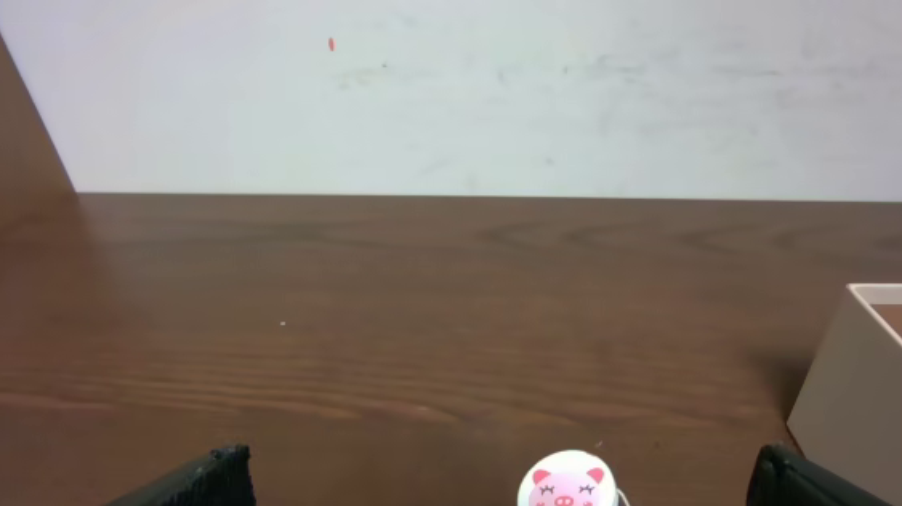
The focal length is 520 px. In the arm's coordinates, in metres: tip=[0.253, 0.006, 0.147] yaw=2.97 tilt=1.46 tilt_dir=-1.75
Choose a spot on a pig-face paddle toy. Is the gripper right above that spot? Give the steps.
Pig-face paddle toy: pixel (566, 500)
Going straight down, the gripper lands: below the picture
Offset right in the picture: about 0.036 m
Offset up in the picture: about 0.095 m
Picture right, in the arm's axes = (cos(yaw), sin(yaw)) = (cos(2.97), sin(2.97)) = (-0.985, 0.171)
Picture up, in the arm's axes = (-sin(yaw), cos(yaw)) = (-0.171, -0.985)
Move = offset right * picture right + offset up * picture up = 0.036 * (-0.985, 0.171) + 0.095 * (-0.171, -0.985) = (-0.052, -0.087) m
New position = tip + move = (0.253, 0.006) + (-0.052, -0.087) = (0.201, -0.081) m
Distance to move = sqrt((-0.052)^2 + (-0.087)^2) = 0.101 m
Lined up (within 0.02 m)? 0.101 >= 0.02, so no
